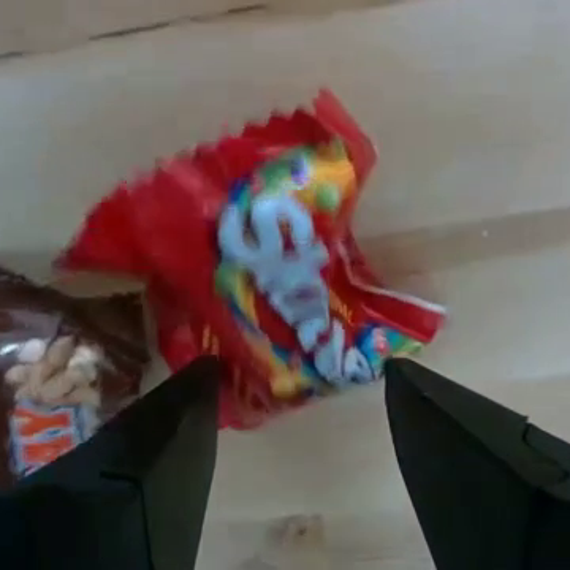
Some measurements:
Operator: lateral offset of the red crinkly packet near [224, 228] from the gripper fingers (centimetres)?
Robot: left: 1.6
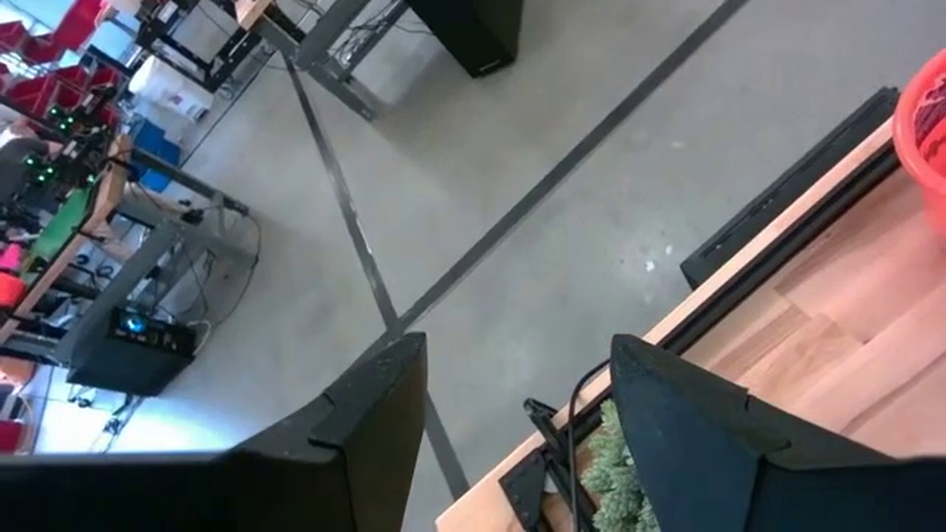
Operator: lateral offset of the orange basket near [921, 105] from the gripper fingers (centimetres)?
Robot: right: 32.2
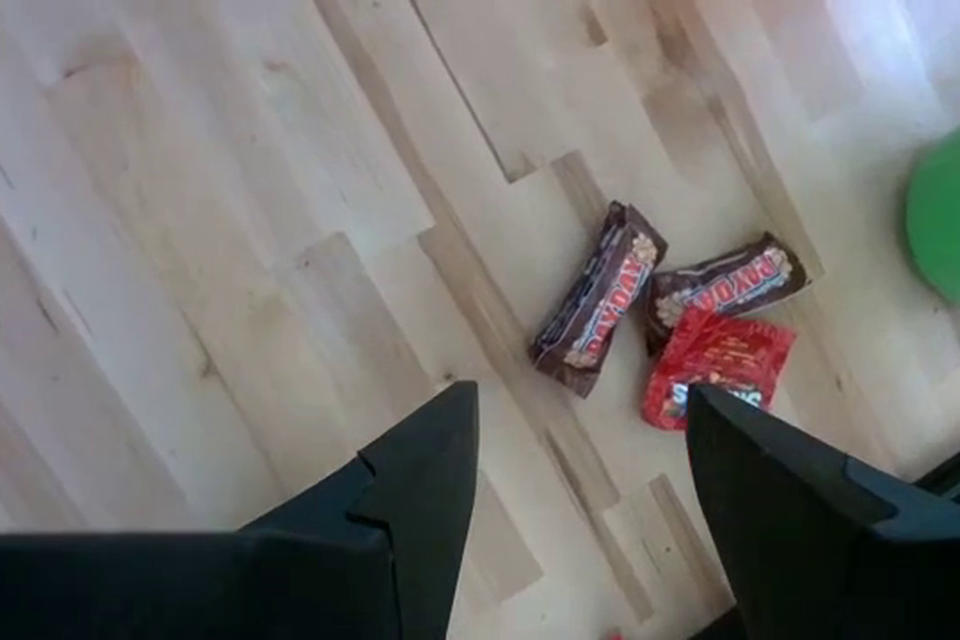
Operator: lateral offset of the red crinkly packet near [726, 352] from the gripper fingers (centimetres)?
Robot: right: 9.1
